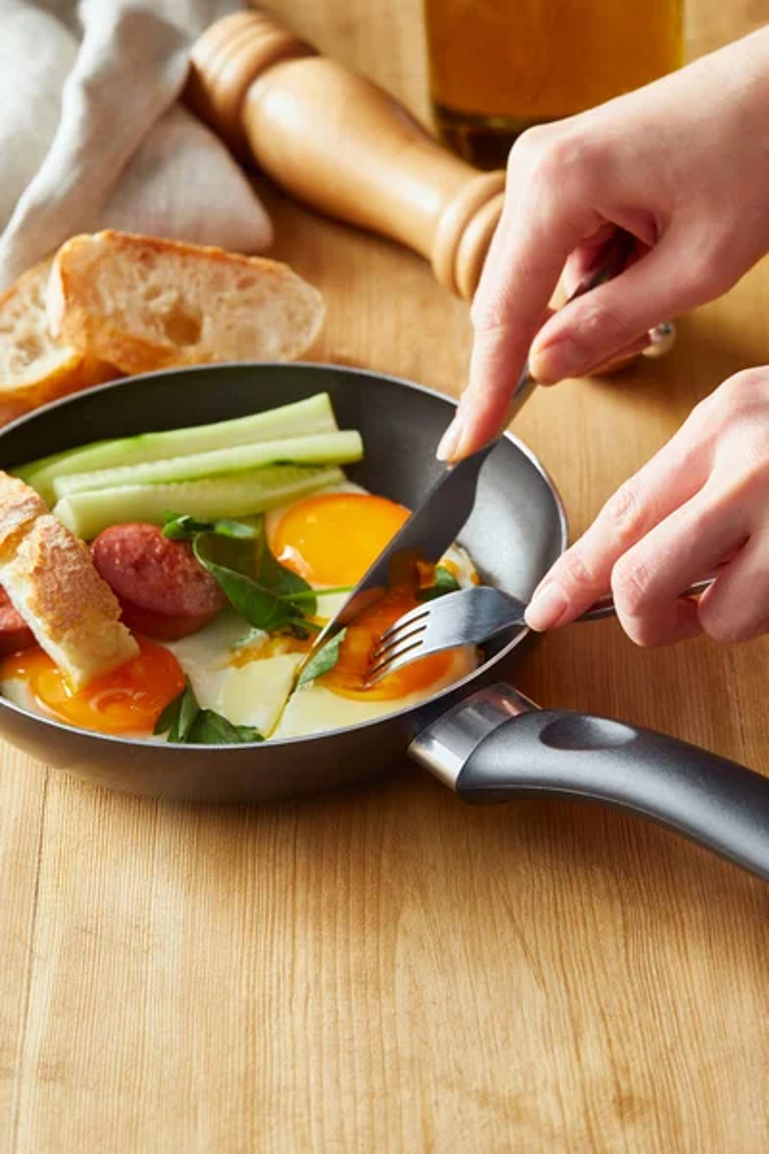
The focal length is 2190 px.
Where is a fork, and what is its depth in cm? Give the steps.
Position in the image: (470, 624)
Edges: (373, 651), (712, 577)
Size in pixels = √((712 - 373)² + (651 - 577)²) = 347 px
True size ≈ 10.7 cm
Distance from the camera = focal length × true size / size in pixels = 2190 × 10.7 / 347 = 67.5 cm
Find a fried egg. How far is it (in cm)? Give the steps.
Position in the image: (347, 566)
Edges: (337, 487), (373, 718)
Size in pixels = √((373 - 337)² + (718 - 487)²) = 234 px
True size ≈ 8.0 cm
Distance from the camera = focal length × true size / size in pixels = 2190 × 8.0 / 234 = 74.9 cm
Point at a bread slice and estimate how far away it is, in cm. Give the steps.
Position in the image: (177, 304)
Edges: (49, 291), (322, 318)
Size in pixels = √((322 - 49)² + (318 - 291)²) = 274 px
True size ≈ 10.8 cm
Distance from the camera = focal length × true size / size in pixels = 2190 × 10.8 / 274 = 86.3 cm
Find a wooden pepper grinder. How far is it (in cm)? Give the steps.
Position in the image: (343, 143)
Edges: (197, 43), (485, 247)
Size in pixels = √((485 - 197)² + (247 - 43)²) = 353 px
True size ≈ 15.0 cm
Distance from the camera = focal length × true size / size in pixels = 2190 × 15.0 / 353 = 93.1 cm
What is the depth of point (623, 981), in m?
0.640
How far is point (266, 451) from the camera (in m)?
0.777
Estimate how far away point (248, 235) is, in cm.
92.8
